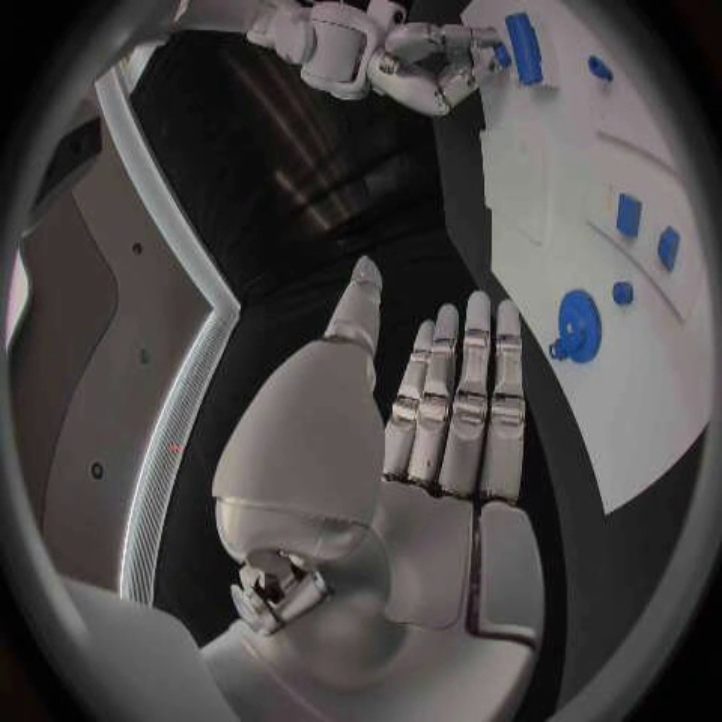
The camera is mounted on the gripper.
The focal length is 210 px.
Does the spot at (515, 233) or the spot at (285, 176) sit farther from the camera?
The spot at (285, 176)
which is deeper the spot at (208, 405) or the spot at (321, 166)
The spot at (208, 405)
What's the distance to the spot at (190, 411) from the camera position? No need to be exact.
~112 cm
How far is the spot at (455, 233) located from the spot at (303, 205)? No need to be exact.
~93 cm
